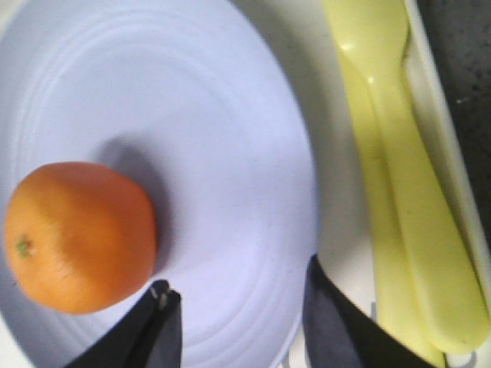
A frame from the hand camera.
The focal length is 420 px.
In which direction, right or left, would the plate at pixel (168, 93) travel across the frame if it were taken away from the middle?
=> Left
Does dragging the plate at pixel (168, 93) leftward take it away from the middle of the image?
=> Yes
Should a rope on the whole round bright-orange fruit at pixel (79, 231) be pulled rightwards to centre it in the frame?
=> Yes
